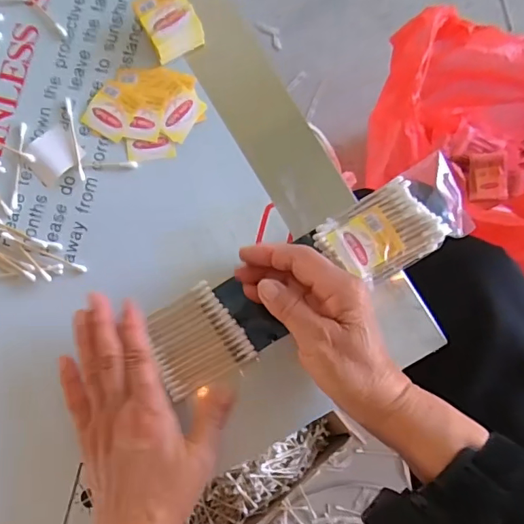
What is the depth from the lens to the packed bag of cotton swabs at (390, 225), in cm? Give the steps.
Opposite edges: (316, 250), (450, 166)
True size across the line of sight: about 11.7 cm
Size in pixels = sqrt((450 - 316)^2 + (250 - 166)^2) = 158 px
Focal length: about 480 px
Distance = focal length * true size / size in pixels = 480 * 11.7 / 158 = 35.5 cm
